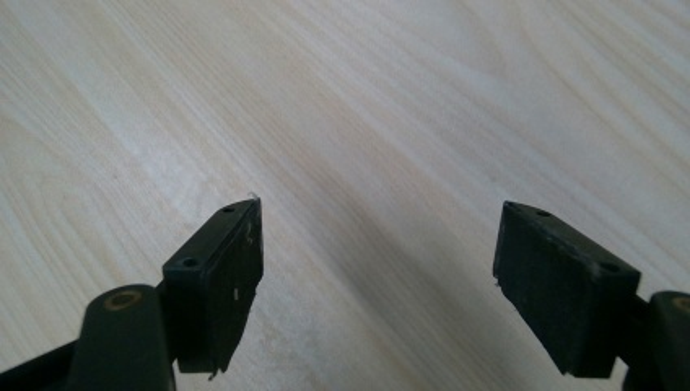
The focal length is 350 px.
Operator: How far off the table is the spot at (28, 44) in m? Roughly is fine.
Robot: 0.00 m
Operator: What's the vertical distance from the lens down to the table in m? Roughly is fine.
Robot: 0.14 m
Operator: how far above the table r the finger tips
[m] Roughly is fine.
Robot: 0.02 m
